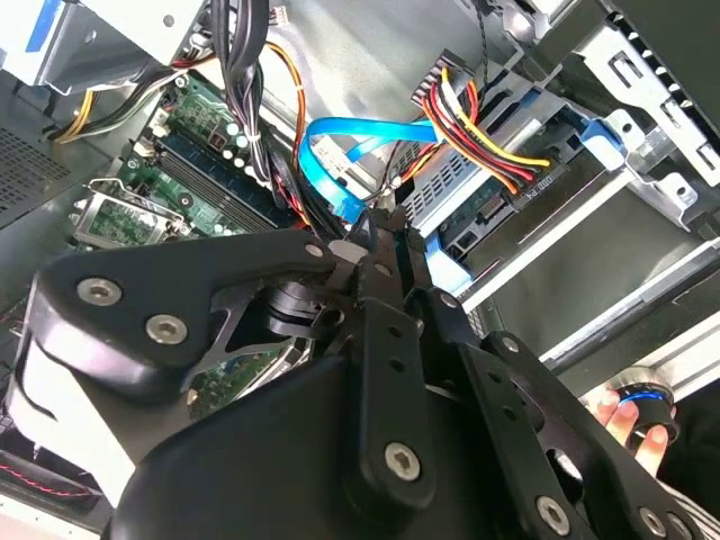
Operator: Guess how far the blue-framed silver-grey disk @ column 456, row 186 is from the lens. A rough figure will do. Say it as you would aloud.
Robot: One hundred ninety millimetres.
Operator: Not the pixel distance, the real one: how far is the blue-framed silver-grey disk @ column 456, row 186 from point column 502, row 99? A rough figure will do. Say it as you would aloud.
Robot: Sixty millimetres.
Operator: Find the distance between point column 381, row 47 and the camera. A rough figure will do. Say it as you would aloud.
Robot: Two hundred ninety millimetres.
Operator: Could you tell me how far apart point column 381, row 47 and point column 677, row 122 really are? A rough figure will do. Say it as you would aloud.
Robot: One hundred ninety-five millimetres.
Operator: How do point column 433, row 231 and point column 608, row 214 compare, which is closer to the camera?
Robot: Point column 433, row 231.
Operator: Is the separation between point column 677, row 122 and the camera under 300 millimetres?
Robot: Yes.
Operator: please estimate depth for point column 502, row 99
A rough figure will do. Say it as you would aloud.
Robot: Two hundred sixteen millimetres.
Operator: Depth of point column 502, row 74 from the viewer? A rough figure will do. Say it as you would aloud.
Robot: Two hundred forty-one millimetres.
